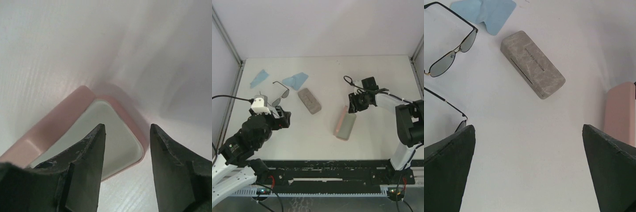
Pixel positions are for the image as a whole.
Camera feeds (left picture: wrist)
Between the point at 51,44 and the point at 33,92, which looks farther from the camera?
the point at 33,92

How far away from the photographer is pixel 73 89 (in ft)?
0.61

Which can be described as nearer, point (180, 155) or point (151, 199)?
point (180, 155)

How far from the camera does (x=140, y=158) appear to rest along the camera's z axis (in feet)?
0.58

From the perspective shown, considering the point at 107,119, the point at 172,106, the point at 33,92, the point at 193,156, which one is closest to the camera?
the point at 193,156

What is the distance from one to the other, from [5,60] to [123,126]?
142 millimetres

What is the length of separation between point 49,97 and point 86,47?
67mm

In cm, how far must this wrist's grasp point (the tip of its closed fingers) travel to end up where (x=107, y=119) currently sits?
3.4

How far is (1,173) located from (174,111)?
0.14m

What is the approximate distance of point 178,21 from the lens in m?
0.13

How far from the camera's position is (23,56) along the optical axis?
0.20m

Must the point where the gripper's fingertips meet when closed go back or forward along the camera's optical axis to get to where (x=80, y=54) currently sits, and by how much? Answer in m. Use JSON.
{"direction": "forward", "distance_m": 0.022}

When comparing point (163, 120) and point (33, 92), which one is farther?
point (33, 92)

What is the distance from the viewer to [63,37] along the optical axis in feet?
0.57

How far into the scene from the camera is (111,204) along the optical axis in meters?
0.21

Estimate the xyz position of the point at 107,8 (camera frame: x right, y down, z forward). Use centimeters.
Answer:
(0.2, -7.6, 14.8)

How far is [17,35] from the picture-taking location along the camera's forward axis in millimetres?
193

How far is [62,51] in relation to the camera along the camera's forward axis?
177 millimetres

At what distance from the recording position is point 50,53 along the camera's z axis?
0.18 meters

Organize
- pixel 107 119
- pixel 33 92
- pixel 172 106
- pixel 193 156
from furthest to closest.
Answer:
1. pixel 33 92
2. pixel 107 119
3. pixel 172 106
4. pixel 193 156

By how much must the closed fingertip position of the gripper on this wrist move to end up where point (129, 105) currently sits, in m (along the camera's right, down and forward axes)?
(0.004, -0.018, 0.017)

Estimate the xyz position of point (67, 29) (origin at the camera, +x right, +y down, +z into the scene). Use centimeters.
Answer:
(-3.2, -6.6, 16.8)

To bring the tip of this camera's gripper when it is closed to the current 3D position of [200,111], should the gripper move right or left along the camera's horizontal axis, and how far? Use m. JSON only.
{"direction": "right", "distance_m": 0.057}

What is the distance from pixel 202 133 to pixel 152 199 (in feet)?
0.29

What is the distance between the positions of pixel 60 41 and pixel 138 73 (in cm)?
7.7

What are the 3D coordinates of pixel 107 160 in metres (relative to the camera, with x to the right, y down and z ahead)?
(0.003, 0.056, 0.195)

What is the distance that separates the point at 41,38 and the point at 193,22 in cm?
13.3
